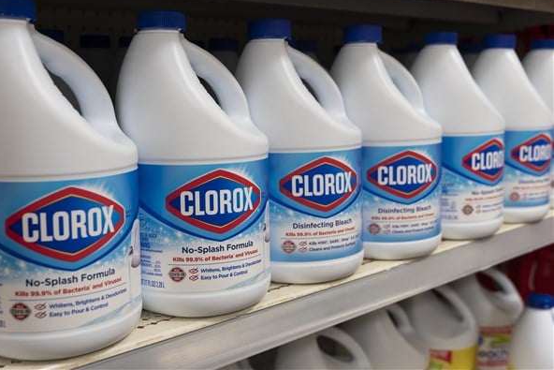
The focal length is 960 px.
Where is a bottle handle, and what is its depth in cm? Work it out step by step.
Position in the image: (79, 82)
Edge pixels: (32, 24), (123, 138)
Apparent size = √((123 - 32)² + (138 - 24)²) = 146 px
True size ≈ 12.0 cm
Distance = focal length · true size / apparent size = 960 · 12.0 / 146 = 78.9 cm
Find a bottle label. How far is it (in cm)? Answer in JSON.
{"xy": [47, 251], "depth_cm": 73.7}
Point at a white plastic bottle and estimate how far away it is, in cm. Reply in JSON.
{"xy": [39, 195], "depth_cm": 72.9}
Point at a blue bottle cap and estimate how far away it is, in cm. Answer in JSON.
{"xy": [5, 7], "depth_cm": 74.1}
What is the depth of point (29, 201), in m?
0.730
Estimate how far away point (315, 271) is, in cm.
93.0
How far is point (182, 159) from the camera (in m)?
0.815
